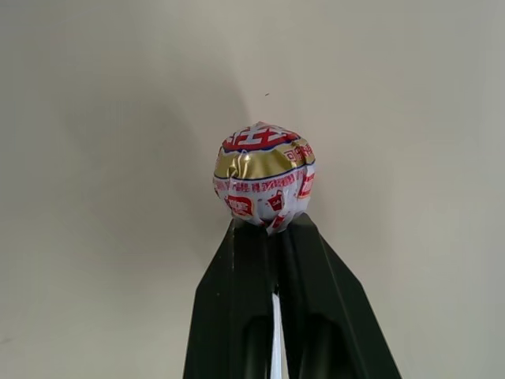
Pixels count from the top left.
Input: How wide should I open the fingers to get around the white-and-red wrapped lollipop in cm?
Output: Roughly 2.6cm
